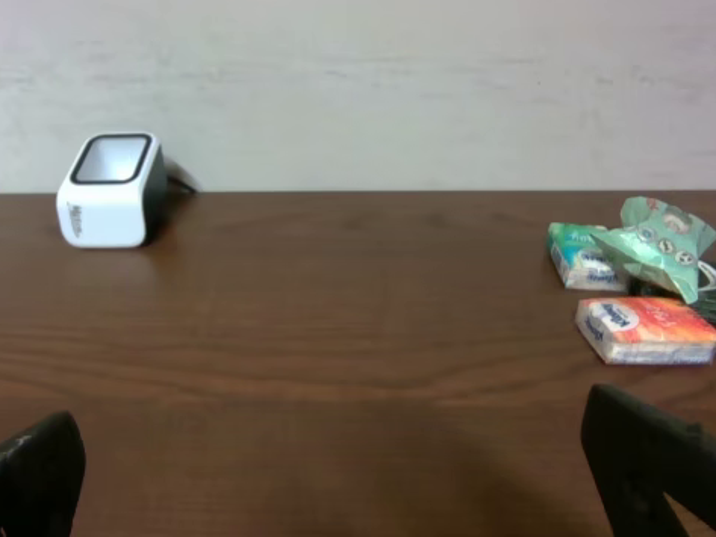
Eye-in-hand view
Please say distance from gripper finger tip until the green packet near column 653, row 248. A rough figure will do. Approximately 37 cm
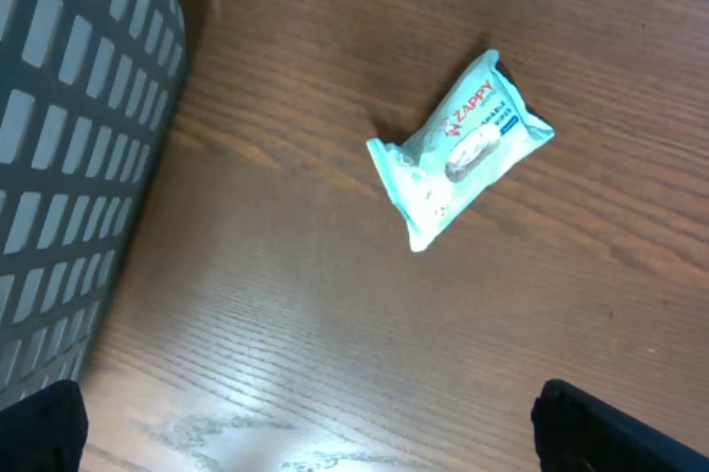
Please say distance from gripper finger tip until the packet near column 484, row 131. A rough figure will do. Approximately 25 cm
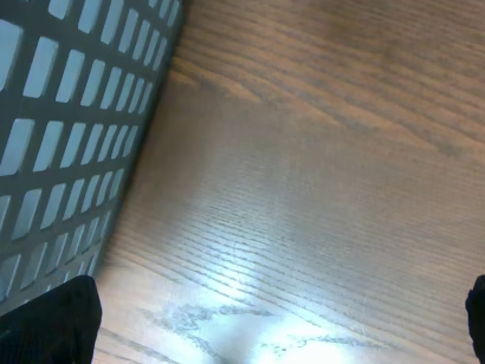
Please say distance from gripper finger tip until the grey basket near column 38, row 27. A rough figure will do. Approximately 15 cm
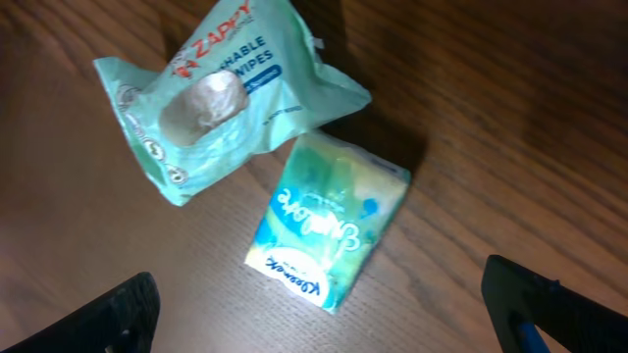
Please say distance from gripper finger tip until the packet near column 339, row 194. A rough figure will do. Approximately 5 cm
